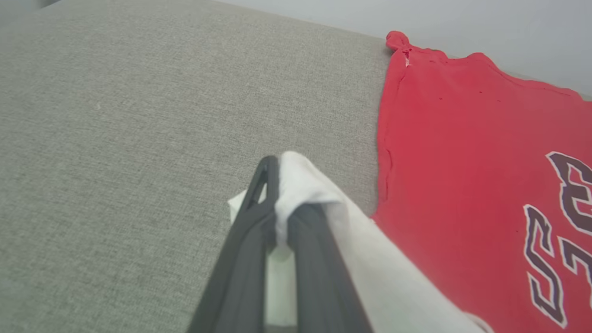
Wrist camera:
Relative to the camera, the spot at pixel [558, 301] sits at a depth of 16.4cm.
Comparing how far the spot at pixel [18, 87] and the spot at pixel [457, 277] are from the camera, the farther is the spot at pixel [18, 87].
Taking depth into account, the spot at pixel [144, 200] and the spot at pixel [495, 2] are 59.2cm apart.
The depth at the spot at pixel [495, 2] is 45.5cm.
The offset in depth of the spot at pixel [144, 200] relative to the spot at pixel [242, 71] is -8.9cm.
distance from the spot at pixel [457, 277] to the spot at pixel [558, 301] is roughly 6.3cm
